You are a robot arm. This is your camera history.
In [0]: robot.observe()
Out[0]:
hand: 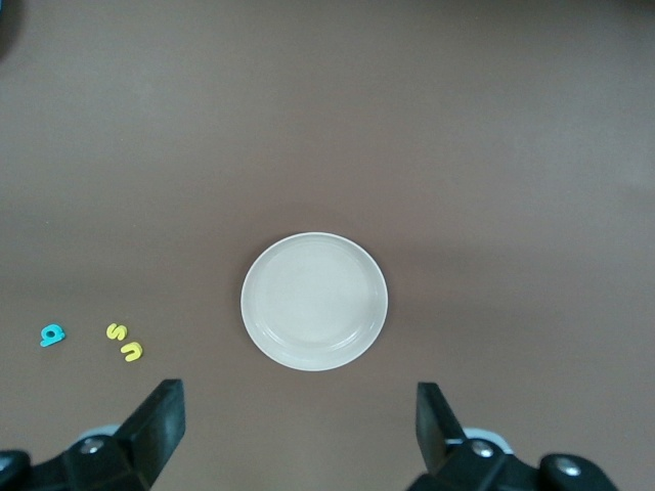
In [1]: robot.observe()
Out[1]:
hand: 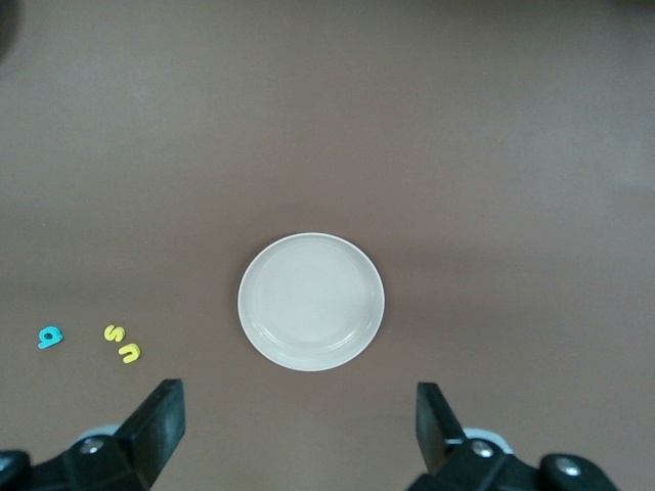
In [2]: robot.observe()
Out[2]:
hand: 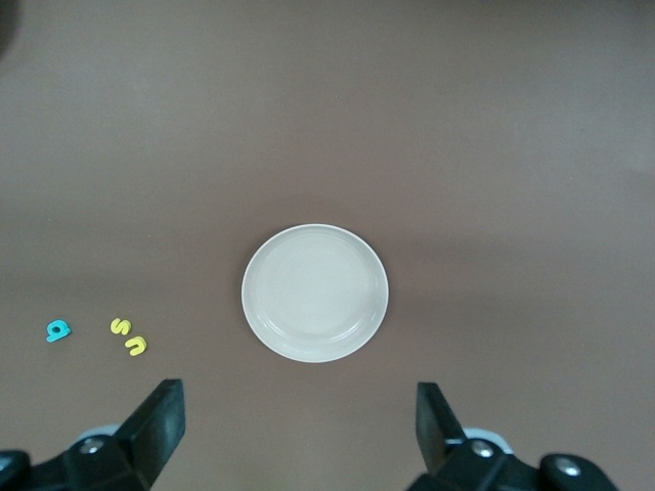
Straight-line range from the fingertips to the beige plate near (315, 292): 394 millimeters.
